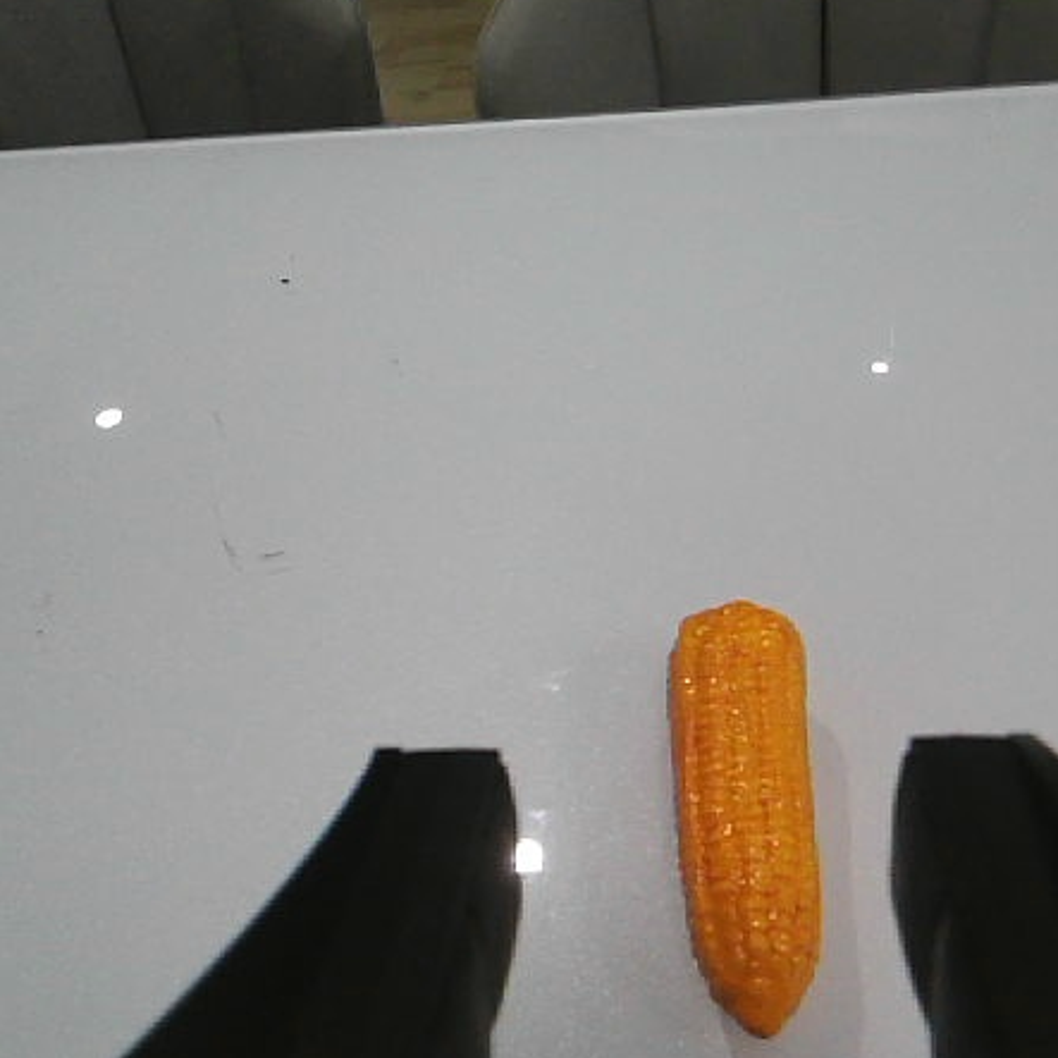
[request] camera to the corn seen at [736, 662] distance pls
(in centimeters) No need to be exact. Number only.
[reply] 37
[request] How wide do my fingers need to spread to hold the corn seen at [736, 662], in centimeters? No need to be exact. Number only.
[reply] 4
